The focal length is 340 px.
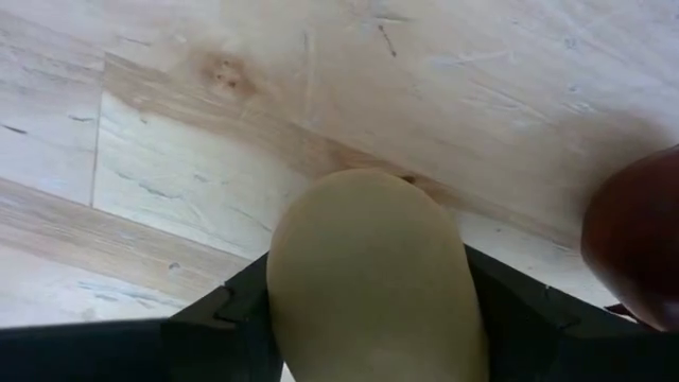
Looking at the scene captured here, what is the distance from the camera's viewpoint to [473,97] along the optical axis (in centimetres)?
8.3

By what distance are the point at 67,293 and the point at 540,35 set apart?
155 mm

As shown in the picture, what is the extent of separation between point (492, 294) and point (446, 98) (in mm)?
48

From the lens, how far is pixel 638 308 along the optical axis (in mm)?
71

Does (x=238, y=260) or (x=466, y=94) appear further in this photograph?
(x=238, y=260)

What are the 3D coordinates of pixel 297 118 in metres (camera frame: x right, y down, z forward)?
(-0.011, -0.019, 0.086)

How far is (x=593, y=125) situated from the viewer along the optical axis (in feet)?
0.279

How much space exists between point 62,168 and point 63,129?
0.037 ft

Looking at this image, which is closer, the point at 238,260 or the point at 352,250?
the point at 352,250

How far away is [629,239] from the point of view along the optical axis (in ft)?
0.234

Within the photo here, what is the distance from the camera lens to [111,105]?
8.5 cm

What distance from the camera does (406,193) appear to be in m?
0.075

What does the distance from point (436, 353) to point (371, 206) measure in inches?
1.23

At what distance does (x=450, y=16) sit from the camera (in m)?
0.075

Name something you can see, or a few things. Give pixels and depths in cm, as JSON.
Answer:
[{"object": "pale olive oval fruit", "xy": [371, 278], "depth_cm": 6.7}, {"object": "dark red ball", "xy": [637, 239], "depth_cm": 7.0}]

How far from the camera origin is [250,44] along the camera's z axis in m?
0.078

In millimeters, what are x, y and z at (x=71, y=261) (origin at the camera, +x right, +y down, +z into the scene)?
(-84, 21, 106)
